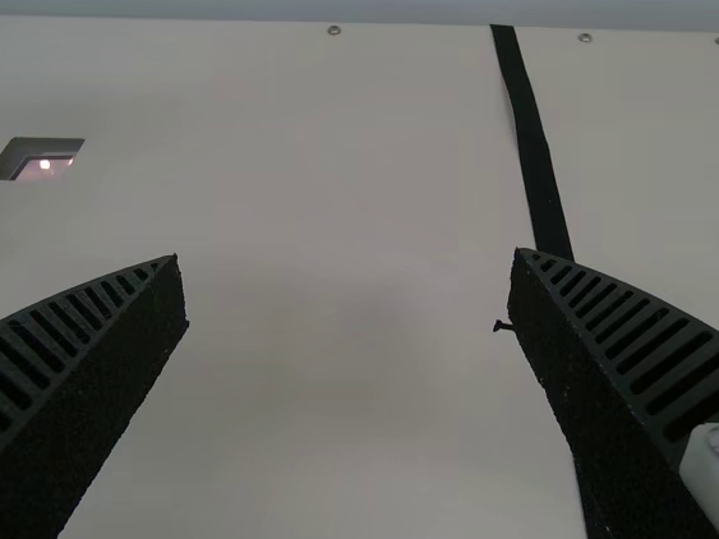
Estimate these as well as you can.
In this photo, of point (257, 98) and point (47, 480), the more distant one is point (257, 98).
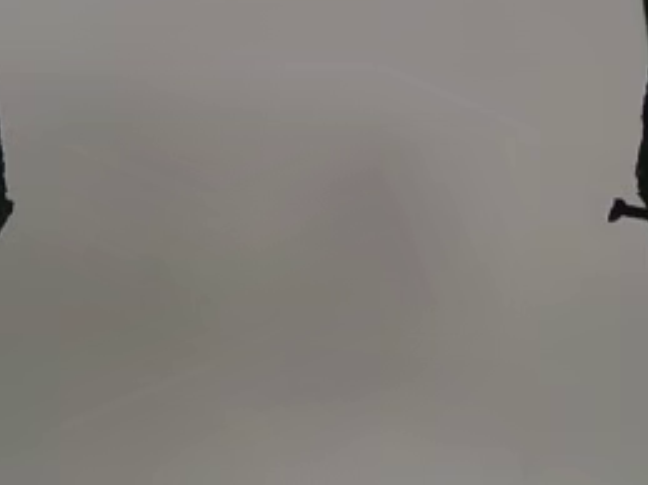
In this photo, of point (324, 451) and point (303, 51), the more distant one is point (303, 51).
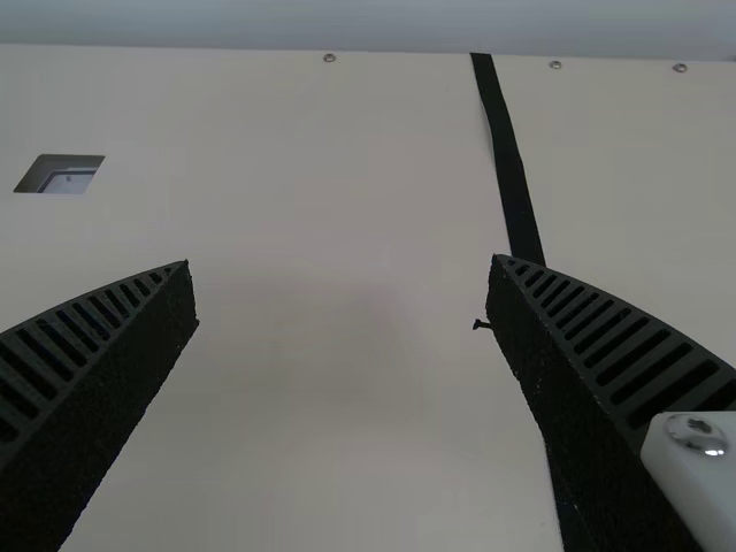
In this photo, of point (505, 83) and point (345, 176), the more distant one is point (505, 83).
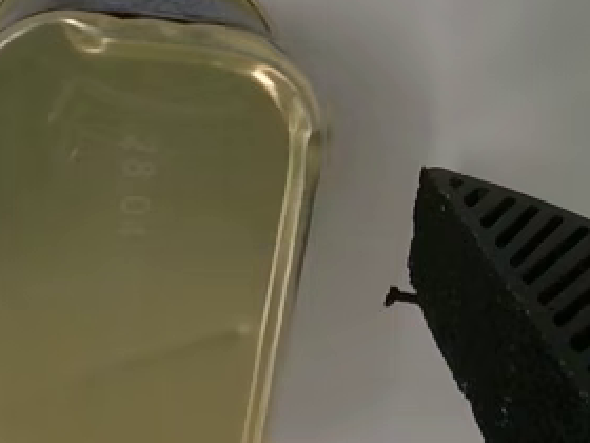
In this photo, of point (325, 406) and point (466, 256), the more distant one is point (325, 406).
